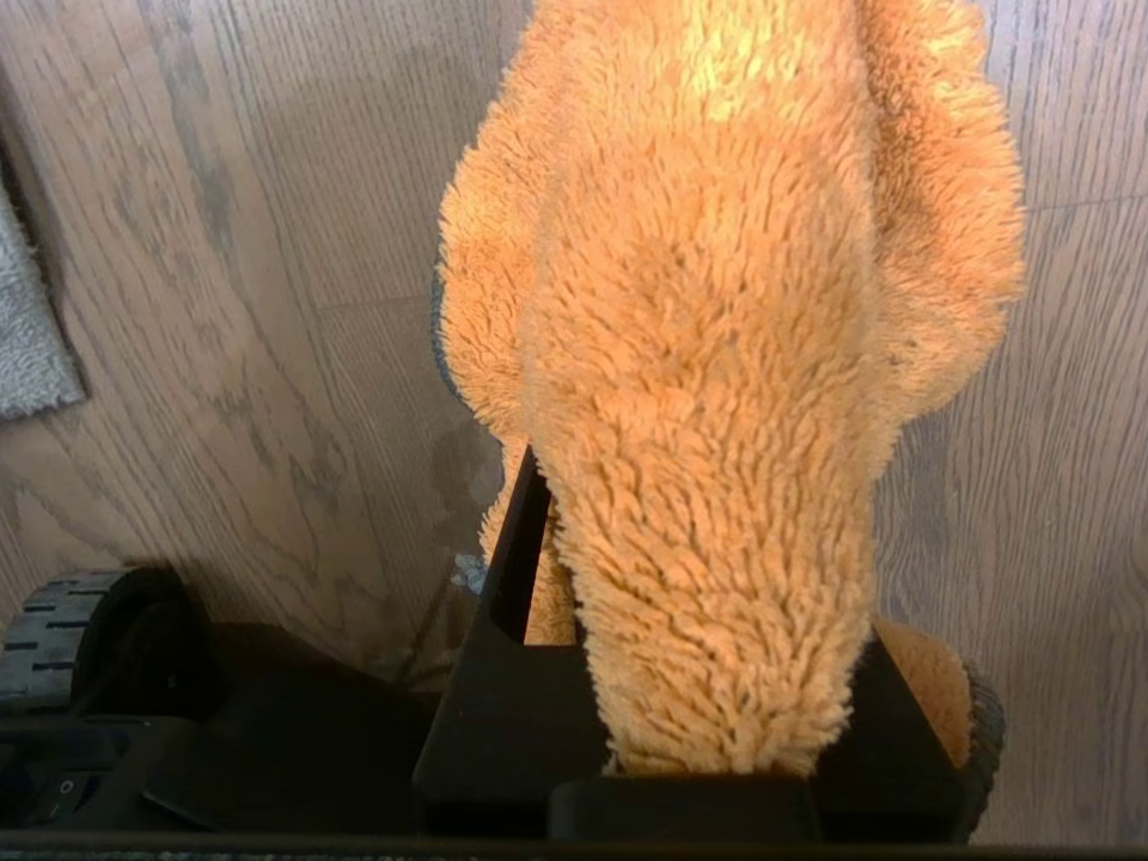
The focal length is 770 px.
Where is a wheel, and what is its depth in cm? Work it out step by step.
Pixel: (77, 614)
Opposite edges: (32, 594), (106, 669)
Span in the image = sqrt((106 - 32)^2 + (669 - 594)^2) = 105 px
True span: about 6.1 cm
Depth = focal length * true span / span in the image = 770 * 6.1 / 105 = 44.7 cm
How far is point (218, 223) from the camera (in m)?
0.449
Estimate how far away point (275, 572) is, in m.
0.543
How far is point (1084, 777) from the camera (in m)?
0.616
